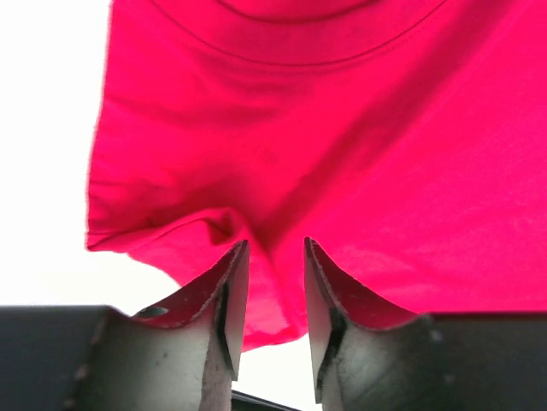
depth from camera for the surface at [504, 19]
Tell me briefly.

15.4 centimetres or so.

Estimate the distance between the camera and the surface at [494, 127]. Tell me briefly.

19.4 centimetres.

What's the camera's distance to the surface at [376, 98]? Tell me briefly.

Roughly 16.8 centimetres from the viewpoint.

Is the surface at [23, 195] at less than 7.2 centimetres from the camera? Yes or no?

no

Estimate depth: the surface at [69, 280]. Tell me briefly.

Approximately 21.7 centimetres.

